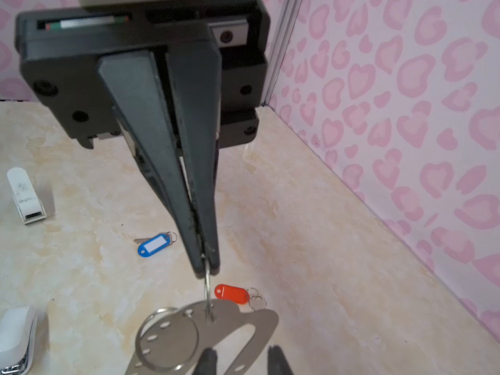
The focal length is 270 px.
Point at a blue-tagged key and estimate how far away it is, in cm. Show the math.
Pixel: (159, 242)
Opposite edges: (138, 254), (169, 236)
Span in pixels = sqrt((169 - 138)^2 + (254 - 236)^2) = 36 px
Real span: about 5.0 cm
Distance from the camera = focal length * real span / span in pixels = 270 * 5.0 / 36 = 37.5 cm
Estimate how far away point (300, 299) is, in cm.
40.1
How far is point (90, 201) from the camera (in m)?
0.422
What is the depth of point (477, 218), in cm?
47.4
